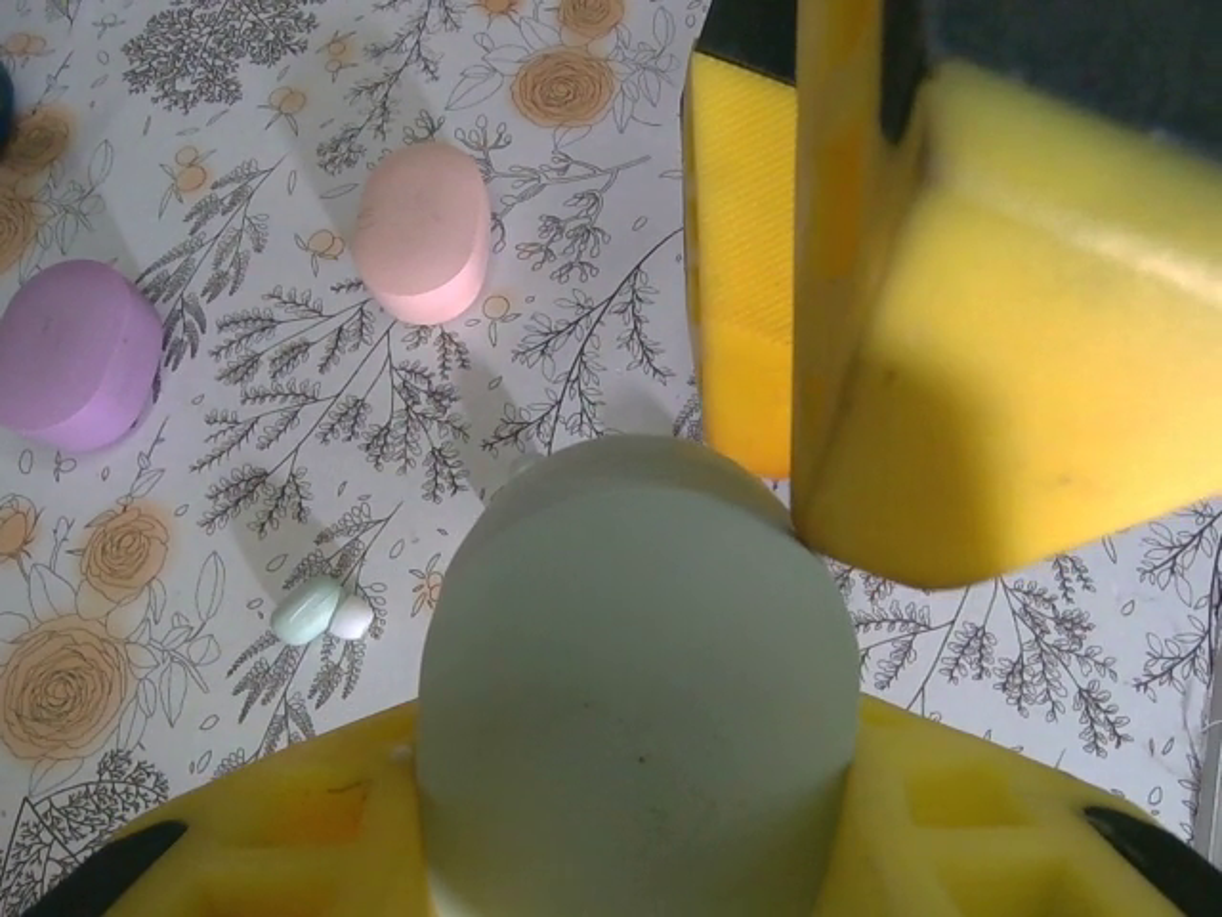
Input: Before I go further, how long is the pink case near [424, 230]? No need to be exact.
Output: 0.06 m
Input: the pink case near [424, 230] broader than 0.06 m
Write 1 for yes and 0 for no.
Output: 0
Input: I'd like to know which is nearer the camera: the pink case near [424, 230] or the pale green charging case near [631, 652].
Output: the pale green charging case
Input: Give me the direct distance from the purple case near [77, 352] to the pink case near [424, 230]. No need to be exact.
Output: 0.11 m
